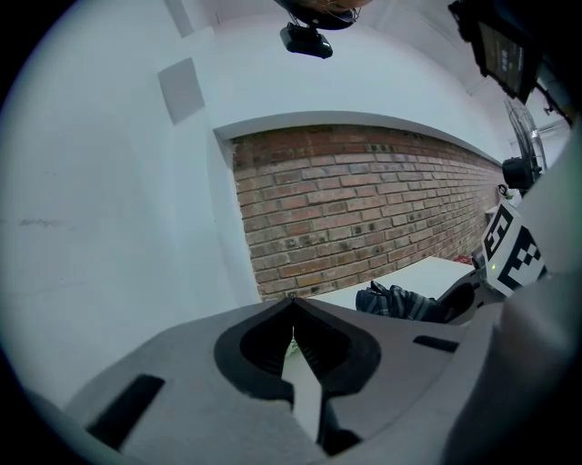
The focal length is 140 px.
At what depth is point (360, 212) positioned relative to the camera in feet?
2.015

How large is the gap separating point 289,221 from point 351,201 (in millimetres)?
309

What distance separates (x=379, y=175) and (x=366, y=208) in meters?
0.206

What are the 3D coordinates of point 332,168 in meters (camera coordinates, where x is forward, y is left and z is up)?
(0.604, -0.194, 0.303)

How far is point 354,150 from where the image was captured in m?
0.609

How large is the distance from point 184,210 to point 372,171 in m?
0.834

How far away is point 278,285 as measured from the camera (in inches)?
23.52

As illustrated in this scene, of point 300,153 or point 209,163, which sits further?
point 300,153

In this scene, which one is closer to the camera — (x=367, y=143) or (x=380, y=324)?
(x=380, y=324)

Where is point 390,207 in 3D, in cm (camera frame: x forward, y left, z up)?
(62.4, -52.0, 12.9)

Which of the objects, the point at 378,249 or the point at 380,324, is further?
the point at 378,249

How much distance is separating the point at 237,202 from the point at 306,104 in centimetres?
50.7

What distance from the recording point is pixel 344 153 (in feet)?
1.988

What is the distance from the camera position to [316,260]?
0.605 metres

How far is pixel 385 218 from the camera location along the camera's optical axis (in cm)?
62.3

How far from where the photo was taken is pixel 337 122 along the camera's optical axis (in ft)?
1.733

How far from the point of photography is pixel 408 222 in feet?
2.076

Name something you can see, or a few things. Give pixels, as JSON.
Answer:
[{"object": "umbrella", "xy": [399, 301]}]
